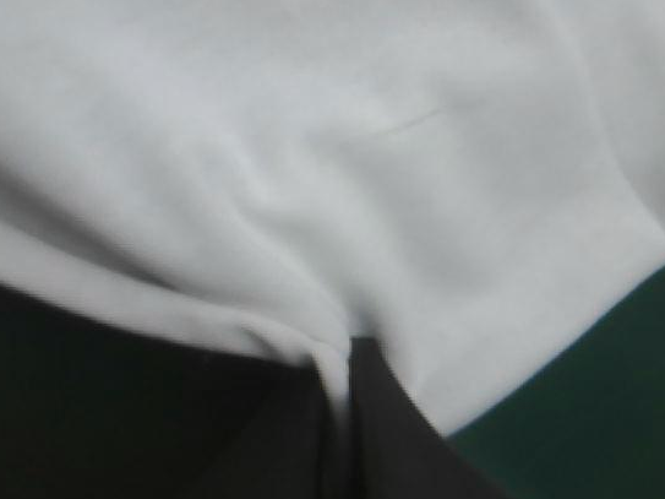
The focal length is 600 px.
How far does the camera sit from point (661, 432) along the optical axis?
7.91 inches

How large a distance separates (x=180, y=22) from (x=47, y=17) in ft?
0.065

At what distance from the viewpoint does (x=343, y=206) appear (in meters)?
0.120

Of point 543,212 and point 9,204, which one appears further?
point 543,212

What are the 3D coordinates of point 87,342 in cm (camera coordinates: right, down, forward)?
(-4.2, 1.6, 10.6)

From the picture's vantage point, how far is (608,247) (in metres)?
0.160

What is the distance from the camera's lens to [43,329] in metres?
0.102

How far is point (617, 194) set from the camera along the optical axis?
0.523 feet

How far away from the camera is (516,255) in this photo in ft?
0.488

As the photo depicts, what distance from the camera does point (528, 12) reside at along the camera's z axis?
0.414 ft

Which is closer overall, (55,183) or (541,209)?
(55,183)

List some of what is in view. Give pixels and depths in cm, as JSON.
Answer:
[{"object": "T-shirt", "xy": [316, 142], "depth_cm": 11.4}]

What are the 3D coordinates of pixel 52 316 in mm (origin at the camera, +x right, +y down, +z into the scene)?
(-47, 11, 102)

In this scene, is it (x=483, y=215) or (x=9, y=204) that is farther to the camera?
(x=483, y=215)

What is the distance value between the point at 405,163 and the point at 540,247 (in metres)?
0.050

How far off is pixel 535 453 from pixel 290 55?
131 mm

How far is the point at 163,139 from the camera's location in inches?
3.87

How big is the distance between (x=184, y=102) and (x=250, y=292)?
3.5cm
